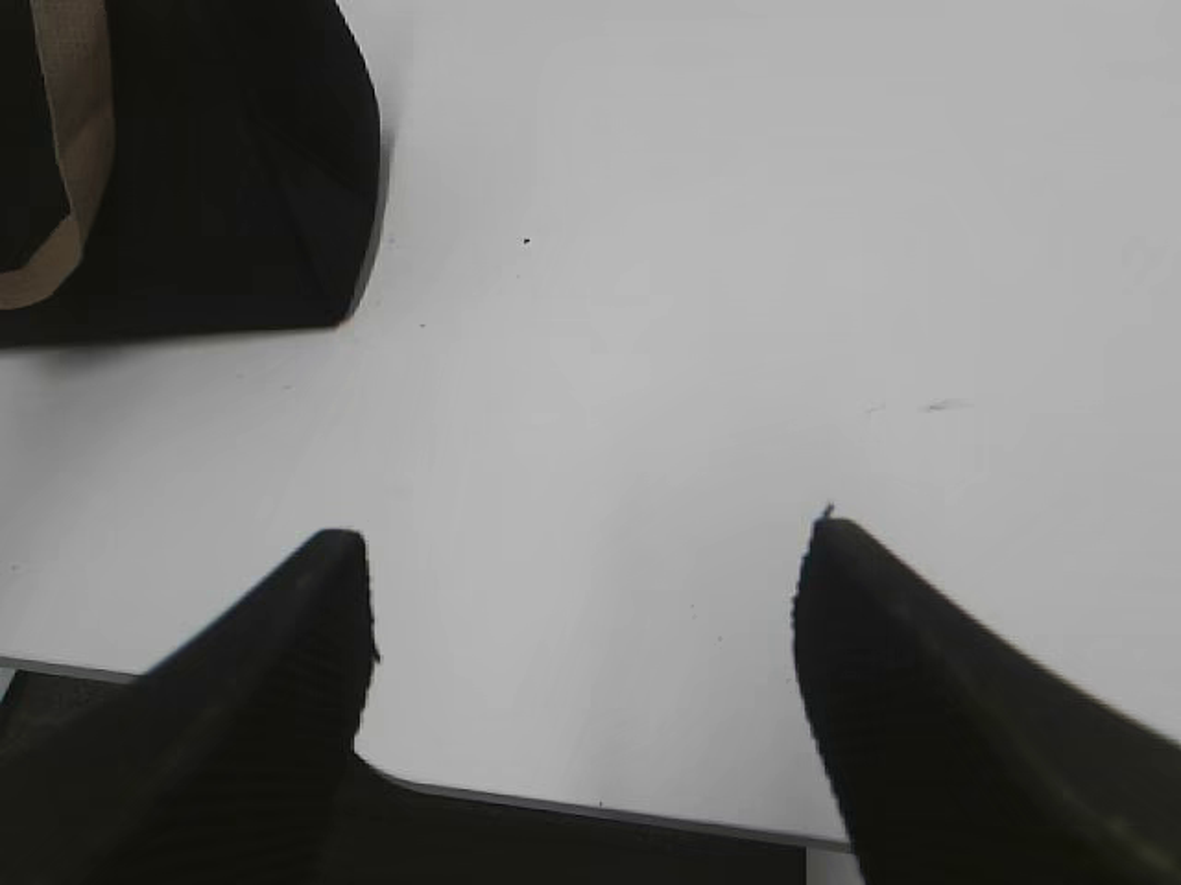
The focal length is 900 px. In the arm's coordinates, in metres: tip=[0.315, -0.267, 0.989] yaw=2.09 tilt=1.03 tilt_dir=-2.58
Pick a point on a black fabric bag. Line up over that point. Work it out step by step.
Black fabric bag: at (235, 220)
Where the gripper would land: (619, 854)
Offset right in the picture ≈ -0.151 m
Offset up in the picture ≈ 0.234 m
Picture right, in the arm's axes = (cos(yaw), sin(yaw)) = (cos(2.09), sin(2.09)) = (-0.496, 0.868)
Picture up, in the arm's axes = (-sin(yaw), cos(yaw)) = (-0.868, -0.496)
Move = offset right × picture right + offset up × picture up = -0.151 × (-0.496, 0.868) + 0.234 × (-0.868, -0.496) = (-0.128, -0.247) m
Target = tip + move = (0.315, -0.267) + (-0.128, -0.247) = (0.187, -0.514) m
Length of the move = √((-0.128)² + (-0.247)²) = 0.278 m
Lined up before moving (within 0.02 m)? 0.278 ≥ 0.02, so no
